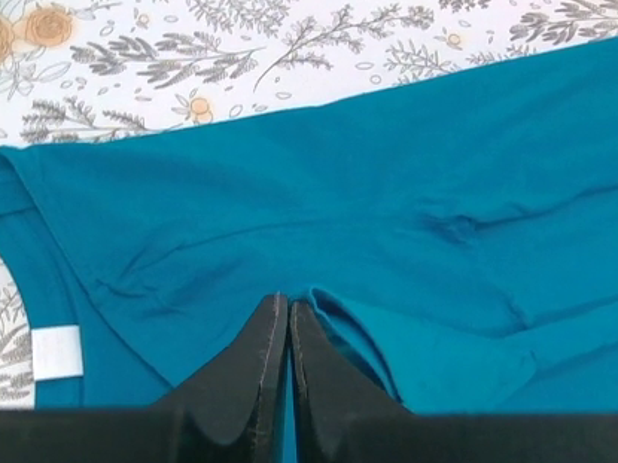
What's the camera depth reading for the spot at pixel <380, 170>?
about 13 inches

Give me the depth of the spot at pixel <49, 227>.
about 12 inches

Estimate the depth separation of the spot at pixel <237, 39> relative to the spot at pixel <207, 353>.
about 2 inches

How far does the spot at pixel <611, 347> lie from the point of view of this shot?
about 13 inches

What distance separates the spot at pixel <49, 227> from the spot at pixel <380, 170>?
about 7 inches

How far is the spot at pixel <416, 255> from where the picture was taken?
about 13 inches

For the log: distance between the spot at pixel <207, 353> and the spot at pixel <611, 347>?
about 9 inches

